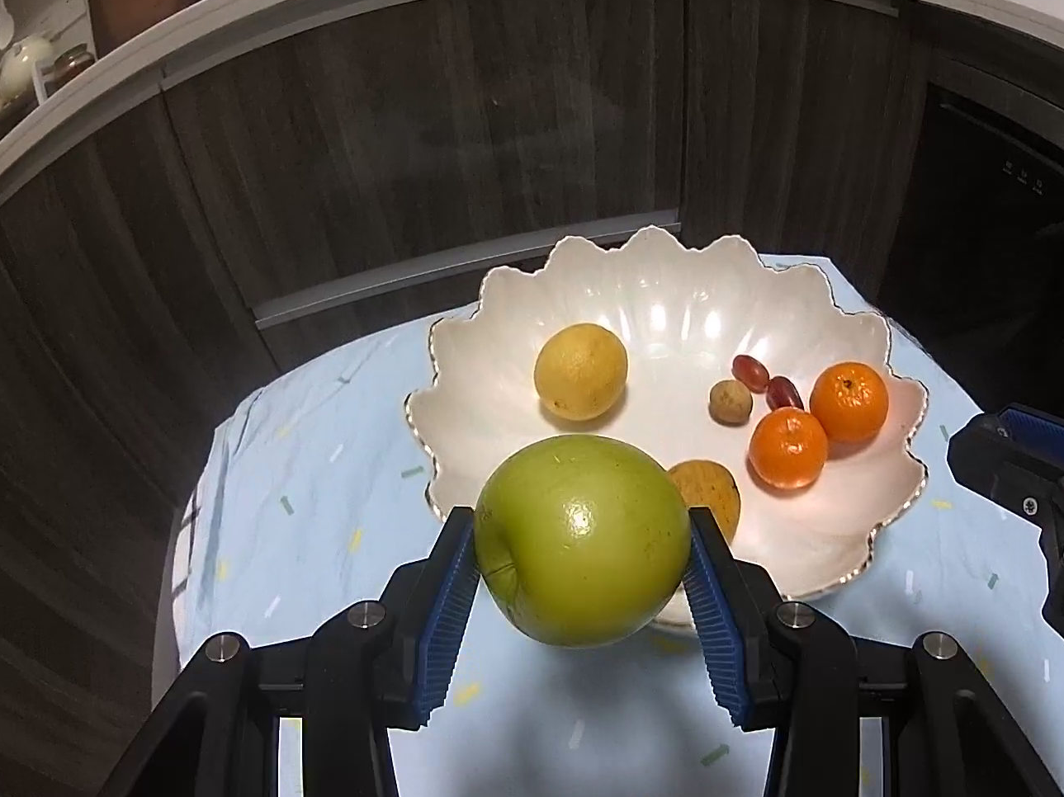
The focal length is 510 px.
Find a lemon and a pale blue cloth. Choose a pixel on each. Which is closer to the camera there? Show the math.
Lemon: at (583, 363), depth ≈ 28.5 cm
Pale blue cloth: at (619, 780), depth ≈ 17.6 cm
Depths: 17.6 < 28.5
Closer: pale blue cloth
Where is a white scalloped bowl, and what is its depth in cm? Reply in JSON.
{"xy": [683, 311], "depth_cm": 36.0}
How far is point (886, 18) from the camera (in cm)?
47.5
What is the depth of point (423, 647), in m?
0.07
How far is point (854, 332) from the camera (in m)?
0.29
